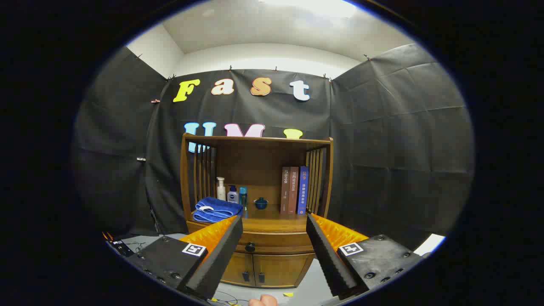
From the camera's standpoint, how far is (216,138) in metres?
0.453

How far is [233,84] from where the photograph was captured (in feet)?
3.916

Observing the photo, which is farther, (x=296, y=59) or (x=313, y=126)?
(x=296, y=59)

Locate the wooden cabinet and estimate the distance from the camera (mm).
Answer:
[257, 204], 675 mm

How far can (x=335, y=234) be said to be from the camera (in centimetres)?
9.2

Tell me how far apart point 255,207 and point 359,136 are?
3.007 ft

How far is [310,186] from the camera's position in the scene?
64.8 cm

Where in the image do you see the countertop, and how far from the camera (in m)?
[265, 221], 0.540 m

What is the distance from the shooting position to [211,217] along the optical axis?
453 millimetres

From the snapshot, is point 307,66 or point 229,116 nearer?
point 229,116

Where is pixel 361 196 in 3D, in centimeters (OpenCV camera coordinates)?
(59.7, 30.6, 80.6)

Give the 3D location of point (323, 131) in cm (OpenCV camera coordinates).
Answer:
(43.6, -28.2, 120.9)

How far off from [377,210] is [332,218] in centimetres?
47.8

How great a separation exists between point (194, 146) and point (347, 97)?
4.890 ft

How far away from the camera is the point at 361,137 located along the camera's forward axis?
0.890 metres

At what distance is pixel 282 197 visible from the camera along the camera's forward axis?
625 millimetres

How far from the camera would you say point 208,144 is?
1.944 ft

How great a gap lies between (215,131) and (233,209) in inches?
34.73

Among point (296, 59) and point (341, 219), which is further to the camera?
point (296, 59)
